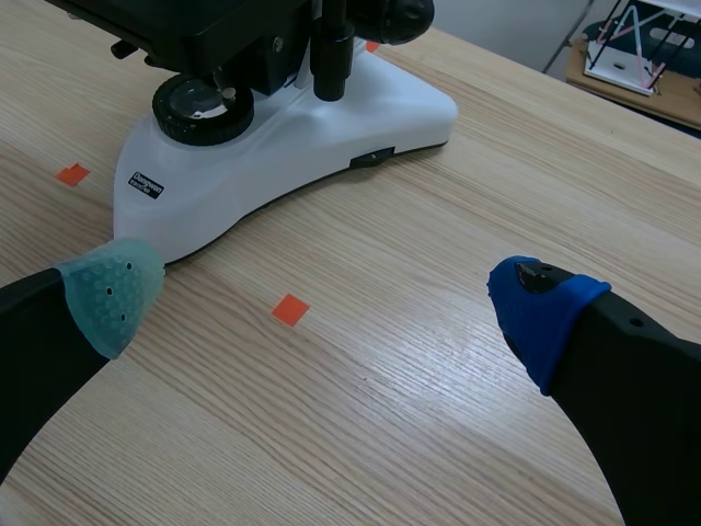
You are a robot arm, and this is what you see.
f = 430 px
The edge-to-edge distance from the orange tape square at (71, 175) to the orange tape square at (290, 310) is 19.5 cm.
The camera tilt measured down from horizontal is 60 degrees.
